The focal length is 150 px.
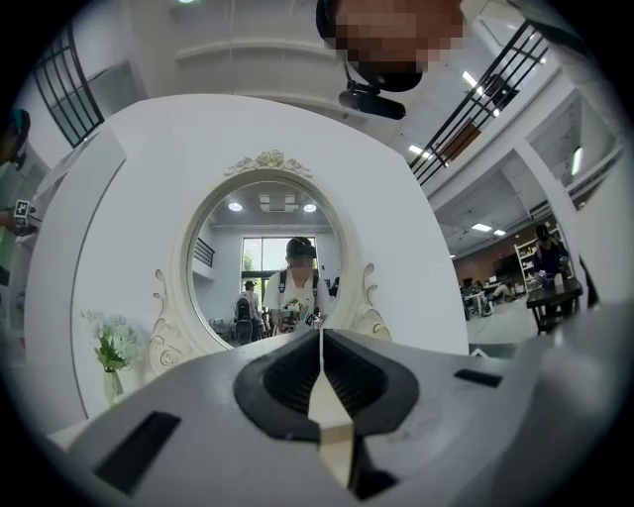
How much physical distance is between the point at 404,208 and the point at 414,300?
42.8cm

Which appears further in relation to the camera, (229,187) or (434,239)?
(434,239)

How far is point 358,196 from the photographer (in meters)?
0.56

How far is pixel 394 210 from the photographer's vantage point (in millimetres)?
606

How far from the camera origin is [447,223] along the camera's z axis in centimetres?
266.4

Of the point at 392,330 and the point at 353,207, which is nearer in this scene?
the point at 392,330

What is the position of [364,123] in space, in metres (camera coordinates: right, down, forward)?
(1.263, -3.580, 3.223)

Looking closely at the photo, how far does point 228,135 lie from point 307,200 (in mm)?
553

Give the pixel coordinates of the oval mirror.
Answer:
(267,266)

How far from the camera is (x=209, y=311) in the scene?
33.3 centimetres

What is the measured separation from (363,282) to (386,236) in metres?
0.24

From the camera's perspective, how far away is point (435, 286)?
52.2 cm

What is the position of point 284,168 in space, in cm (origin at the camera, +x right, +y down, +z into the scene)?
(-11.6, -29.6, 47.4)

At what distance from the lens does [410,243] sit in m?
0.56

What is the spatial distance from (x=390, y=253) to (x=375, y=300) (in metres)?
0.18

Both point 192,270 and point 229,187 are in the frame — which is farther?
point 229,187

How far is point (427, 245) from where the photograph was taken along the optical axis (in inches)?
23.45

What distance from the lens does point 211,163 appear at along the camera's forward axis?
1.512ft
